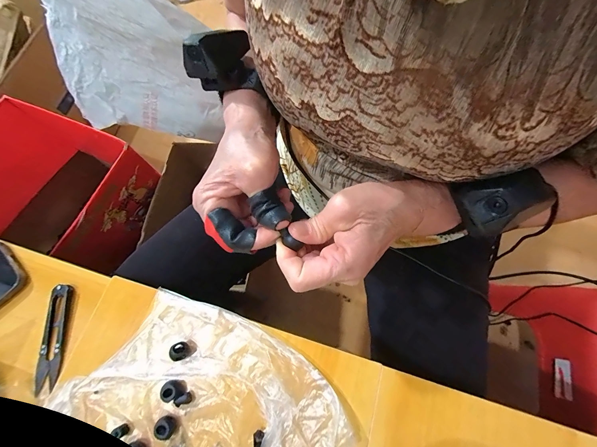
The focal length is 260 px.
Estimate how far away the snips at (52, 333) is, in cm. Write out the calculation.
Endpoints: (60, 284), (37, 397)
True span ~ 11.7 cm
Apparent span = sqrt((60 - 37)**2 + (397 - 284)**2) = 115 px
Distance from the camera = focal length * true span / apparent span = 260 * 11.7 / 115 = 26.5 cm
